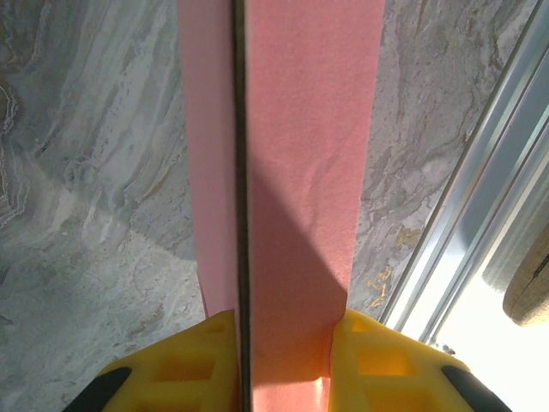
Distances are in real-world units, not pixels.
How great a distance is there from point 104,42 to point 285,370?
0.160 m

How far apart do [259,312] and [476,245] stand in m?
0.240

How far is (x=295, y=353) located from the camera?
0.079m

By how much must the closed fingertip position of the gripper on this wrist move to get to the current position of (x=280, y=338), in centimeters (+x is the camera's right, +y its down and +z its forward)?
(-0.1, -0.5, -1.7)

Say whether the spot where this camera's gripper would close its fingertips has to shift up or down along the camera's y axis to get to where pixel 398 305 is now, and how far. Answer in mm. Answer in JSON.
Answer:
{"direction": "down", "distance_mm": 44}

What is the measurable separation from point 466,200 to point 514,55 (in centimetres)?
9.3

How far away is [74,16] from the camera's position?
14.9 centimetres

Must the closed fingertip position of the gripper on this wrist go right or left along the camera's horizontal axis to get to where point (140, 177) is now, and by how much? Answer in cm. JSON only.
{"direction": "left", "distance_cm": 7.7}

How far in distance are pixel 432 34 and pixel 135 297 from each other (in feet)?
0.771

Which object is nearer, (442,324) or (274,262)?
(274,262)

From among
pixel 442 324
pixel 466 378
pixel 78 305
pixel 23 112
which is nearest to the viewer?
pixel 466 378

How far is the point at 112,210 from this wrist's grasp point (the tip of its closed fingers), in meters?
0.139

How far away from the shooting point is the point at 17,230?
18.3 centimetres

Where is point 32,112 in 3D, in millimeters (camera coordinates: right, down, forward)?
(-119, -45, 161)

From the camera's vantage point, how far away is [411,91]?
193 millimetres

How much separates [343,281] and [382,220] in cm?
16.3

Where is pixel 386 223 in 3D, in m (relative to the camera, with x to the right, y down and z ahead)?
(0.073, 0.012, 0.229)

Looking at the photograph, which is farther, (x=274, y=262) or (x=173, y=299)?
(x=173, y=299)

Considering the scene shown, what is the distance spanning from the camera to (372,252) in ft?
0.778

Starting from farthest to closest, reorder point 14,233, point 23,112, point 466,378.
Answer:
point 14,233 → point 23,112 → point 466,378

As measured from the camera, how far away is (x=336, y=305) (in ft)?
0.253

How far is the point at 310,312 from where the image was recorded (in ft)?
0.248

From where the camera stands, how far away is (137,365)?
0.213 ft

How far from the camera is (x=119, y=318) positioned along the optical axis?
220 mm

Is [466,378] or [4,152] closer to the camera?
[466,378]

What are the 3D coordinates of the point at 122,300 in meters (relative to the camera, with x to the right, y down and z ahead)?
(-0.100, 0.060, 0.215)

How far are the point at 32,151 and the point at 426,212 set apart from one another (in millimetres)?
238
